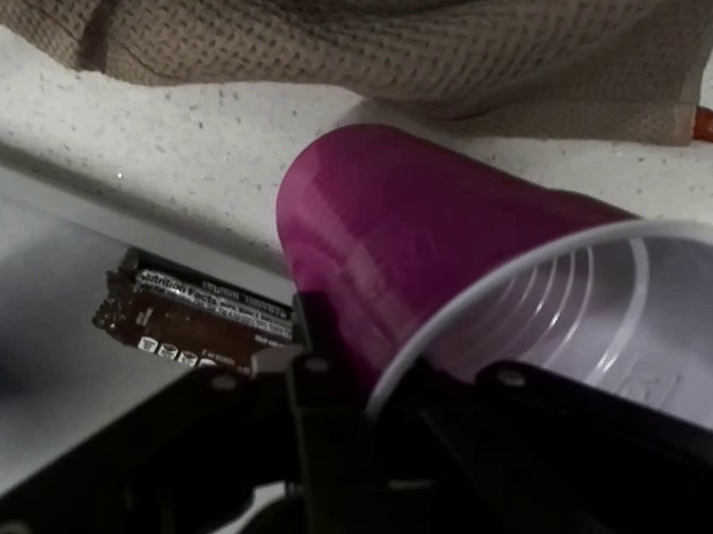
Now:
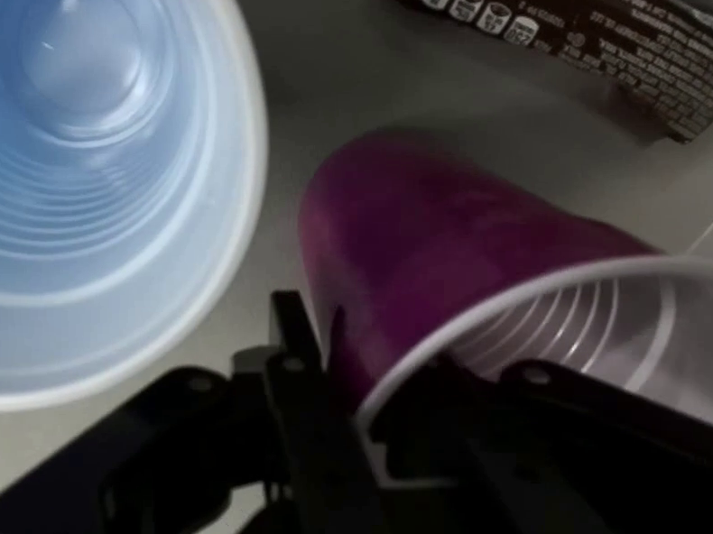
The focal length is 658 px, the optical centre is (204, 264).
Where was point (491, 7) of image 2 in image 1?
[184, 354]
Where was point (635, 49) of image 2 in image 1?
hidden
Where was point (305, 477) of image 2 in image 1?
on the gripper
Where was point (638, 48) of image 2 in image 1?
hidden
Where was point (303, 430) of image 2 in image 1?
on the gripper
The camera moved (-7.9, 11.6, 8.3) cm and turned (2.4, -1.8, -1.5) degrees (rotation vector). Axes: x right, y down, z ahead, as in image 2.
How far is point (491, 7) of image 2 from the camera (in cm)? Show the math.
In image 1: (184, 354)
Lens distortion: small
Without the rotation = (184, 354) rotated by (-2.4, 1.8, 1.5) degrees = (202, 382)
Shift in y = 382 - 7 = 375 px
Pixels from centre = 382 - 264 = 118 px
Depth = (focal length * move down - pixels from centre * move ahead) / shift = (658 * 11.6 - 118 * 8.3) / 375 = (7632.8 - 979.4) / 375 = 6653.4 / 375 = 17.7 cm
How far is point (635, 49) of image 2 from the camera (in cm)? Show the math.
In image 1: hidden, so can't triangulate
Depth by eye ≈ 18.3 cm
